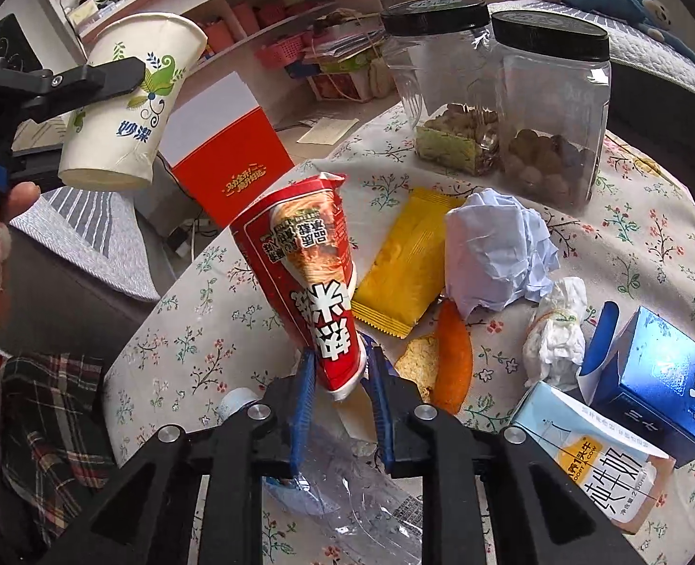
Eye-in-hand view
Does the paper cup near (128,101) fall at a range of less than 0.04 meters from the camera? No
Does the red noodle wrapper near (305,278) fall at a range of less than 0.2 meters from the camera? Yes
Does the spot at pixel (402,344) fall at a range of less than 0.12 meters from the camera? No
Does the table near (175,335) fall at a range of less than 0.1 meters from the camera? No
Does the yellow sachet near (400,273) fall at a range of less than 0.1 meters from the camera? No
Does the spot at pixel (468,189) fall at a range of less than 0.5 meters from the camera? Yes
